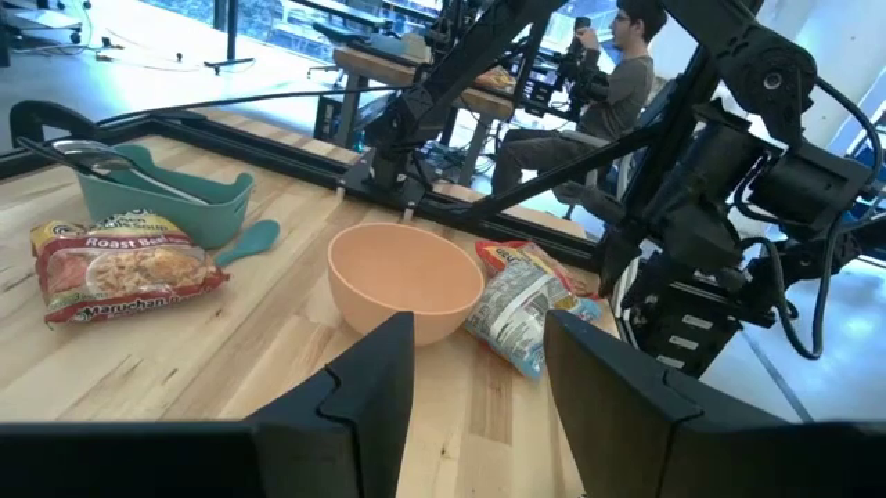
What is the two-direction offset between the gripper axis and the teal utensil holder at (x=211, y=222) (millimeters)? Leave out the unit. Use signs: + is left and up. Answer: [254, -71]
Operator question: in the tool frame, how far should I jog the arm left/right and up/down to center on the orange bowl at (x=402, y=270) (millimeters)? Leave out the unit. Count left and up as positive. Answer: [59, -127]
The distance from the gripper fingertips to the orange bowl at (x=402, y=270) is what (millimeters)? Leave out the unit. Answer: 379
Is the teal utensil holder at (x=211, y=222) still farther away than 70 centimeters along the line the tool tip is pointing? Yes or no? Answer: No
